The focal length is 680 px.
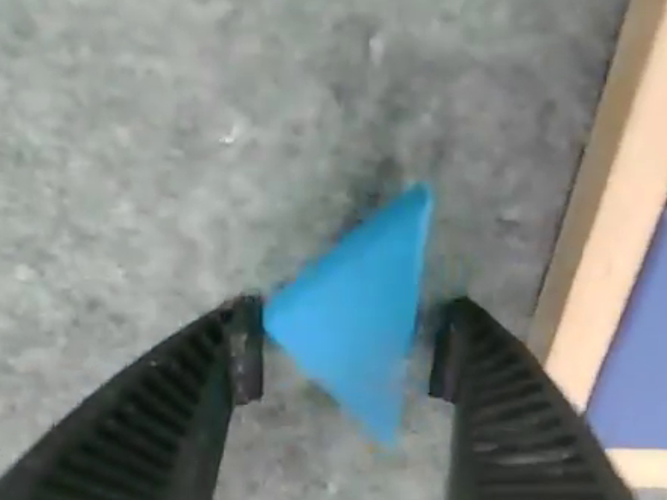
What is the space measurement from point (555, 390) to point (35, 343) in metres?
0.08

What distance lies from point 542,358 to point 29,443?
0.308ft

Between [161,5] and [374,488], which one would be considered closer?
[161,5]

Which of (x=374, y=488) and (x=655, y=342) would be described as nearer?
(x=655, y=342)

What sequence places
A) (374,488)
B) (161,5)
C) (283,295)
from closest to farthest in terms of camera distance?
(161,5) → (283,295) → (374,488)

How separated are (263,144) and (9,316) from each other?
52mm

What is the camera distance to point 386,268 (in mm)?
105

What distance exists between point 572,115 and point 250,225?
53 millimetres

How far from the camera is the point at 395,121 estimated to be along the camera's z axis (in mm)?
104

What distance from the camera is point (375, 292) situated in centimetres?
10.8

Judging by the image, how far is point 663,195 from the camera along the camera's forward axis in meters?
0.11

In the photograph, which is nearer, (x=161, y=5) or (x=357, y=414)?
(x=161, y=5)

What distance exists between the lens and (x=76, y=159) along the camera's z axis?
102 millimetres

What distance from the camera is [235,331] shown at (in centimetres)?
11.1

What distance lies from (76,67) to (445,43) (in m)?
0.05

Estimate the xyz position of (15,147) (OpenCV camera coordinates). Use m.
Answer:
(-0.047, -0.015, 0.100)

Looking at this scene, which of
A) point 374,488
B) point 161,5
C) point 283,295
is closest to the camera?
point 161,5

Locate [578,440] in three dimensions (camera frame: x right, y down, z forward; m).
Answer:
(0.032, 0.025, 0.092)

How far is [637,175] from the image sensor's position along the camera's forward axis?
104mm

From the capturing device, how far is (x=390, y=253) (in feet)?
0.34

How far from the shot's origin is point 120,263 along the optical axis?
4.36 inches

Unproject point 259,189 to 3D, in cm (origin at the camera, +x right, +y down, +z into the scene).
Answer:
(-1.2, -1.0, 10.7)

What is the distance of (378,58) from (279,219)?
3.0cm
